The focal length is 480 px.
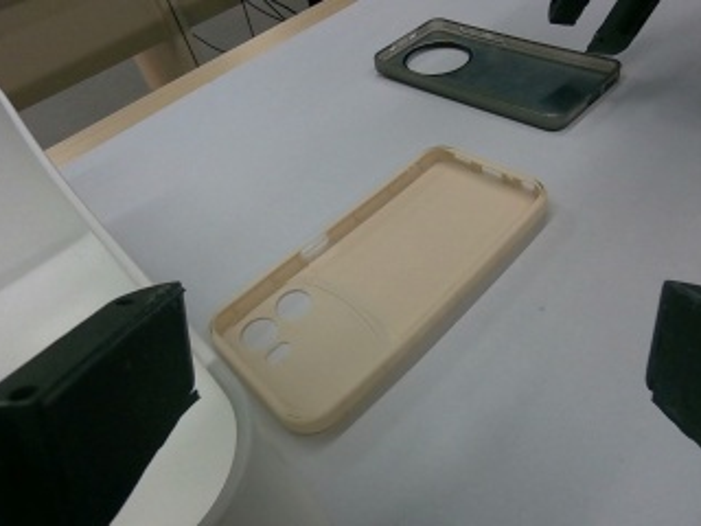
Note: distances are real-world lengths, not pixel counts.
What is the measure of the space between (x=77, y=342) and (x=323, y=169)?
0.247 meters

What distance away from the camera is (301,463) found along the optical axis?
6.99 inches

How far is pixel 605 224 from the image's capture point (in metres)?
0.226

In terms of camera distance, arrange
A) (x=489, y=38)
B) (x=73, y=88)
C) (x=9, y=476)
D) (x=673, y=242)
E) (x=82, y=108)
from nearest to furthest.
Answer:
(x=9, y=476), (x=673, y=242), (x=489, y=38), (x=82, y=108), (x=73, y=88)

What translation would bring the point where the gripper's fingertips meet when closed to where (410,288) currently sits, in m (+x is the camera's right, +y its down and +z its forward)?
(0.012, 0.004, 0.111)

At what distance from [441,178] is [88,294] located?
0.677ft

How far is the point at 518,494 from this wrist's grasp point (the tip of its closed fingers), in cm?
9.0

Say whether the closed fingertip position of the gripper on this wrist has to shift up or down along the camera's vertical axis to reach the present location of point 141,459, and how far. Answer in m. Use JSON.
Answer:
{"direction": "down", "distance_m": 0.023}

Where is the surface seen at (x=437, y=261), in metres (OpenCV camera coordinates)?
(0.043, -0.001, 0.231)

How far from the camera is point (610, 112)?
0.938 ft

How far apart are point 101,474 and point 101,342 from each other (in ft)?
0.058

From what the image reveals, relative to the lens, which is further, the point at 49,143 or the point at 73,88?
the point at 73,88

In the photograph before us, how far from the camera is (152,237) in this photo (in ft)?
0.957

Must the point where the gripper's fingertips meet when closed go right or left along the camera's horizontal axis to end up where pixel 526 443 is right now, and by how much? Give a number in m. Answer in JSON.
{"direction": "right", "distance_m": 0.046}

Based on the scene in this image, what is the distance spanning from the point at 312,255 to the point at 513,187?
11.4 centimetres

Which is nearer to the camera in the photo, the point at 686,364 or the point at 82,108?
the point at 686,364

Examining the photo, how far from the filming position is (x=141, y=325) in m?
0.076

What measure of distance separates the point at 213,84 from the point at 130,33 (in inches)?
53.38

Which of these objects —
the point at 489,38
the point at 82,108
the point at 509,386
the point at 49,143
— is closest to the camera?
the point at 509,386

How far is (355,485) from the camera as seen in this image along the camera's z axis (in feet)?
0.551

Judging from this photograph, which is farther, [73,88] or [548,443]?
[73,88]

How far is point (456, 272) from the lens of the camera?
0.223m

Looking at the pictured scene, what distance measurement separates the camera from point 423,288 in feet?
0.727

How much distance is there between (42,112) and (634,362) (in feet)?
8.690

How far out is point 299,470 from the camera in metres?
0.176

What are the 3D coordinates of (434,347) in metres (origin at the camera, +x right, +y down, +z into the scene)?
(0.036, 0.036, 0.199)

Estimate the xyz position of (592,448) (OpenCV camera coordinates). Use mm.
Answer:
(84, 64, 159)
